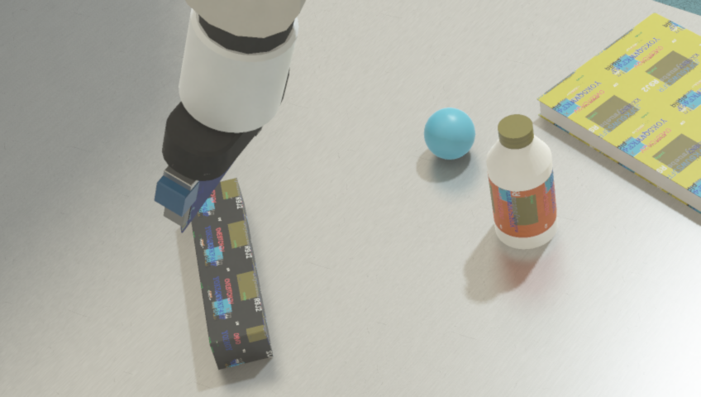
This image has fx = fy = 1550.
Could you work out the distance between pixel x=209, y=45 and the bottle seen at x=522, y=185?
0.42 metres

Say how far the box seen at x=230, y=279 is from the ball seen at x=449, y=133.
0.25 metres

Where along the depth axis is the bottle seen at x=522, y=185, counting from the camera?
1.32 metres

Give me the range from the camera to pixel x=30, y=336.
1.40 metres

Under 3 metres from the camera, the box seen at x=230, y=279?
Yes

